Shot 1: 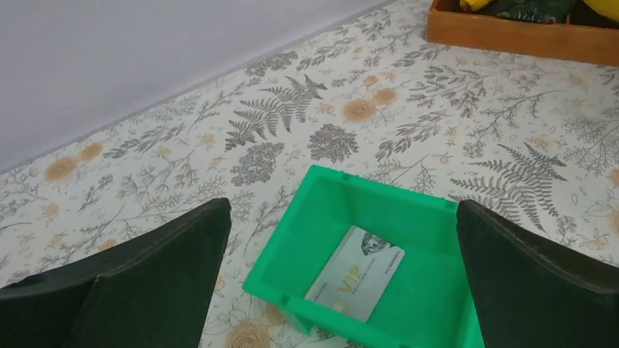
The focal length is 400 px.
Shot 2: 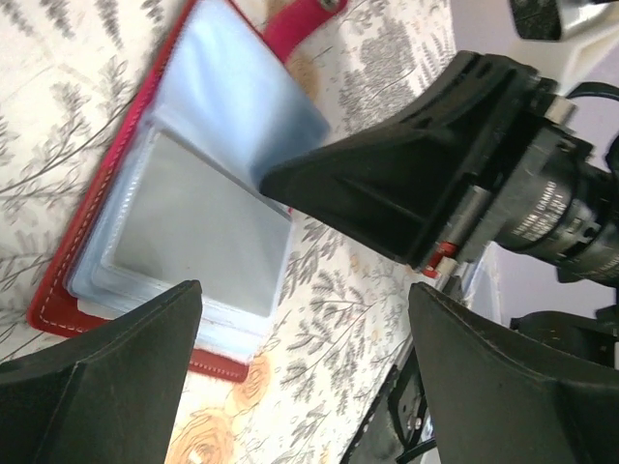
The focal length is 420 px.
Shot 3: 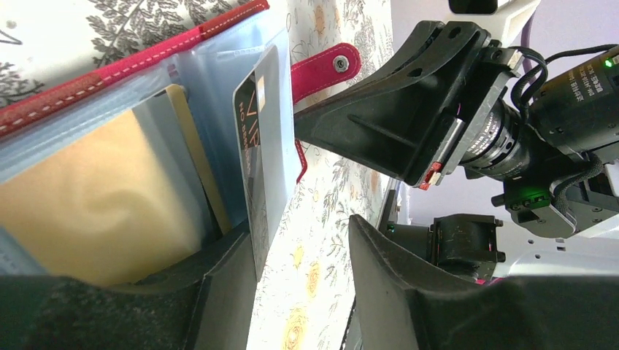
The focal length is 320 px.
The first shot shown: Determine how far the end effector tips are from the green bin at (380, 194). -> 0.177 meters.
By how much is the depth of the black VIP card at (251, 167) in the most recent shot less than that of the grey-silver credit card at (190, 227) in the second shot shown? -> 0.056 meters.
